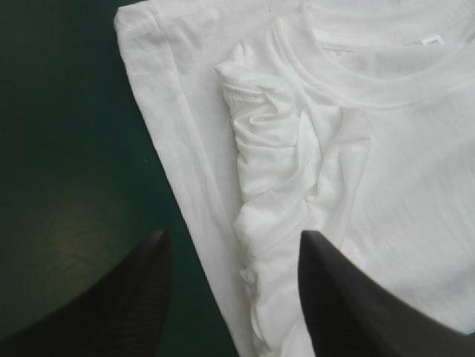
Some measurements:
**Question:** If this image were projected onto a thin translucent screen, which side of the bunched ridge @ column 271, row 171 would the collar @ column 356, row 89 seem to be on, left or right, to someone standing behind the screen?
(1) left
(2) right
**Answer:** (1)

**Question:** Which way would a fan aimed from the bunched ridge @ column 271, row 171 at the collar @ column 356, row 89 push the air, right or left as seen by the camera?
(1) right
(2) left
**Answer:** (1)

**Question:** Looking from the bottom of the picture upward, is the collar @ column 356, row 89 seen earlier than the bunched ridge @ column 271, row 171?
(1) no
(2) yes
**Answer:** (1)

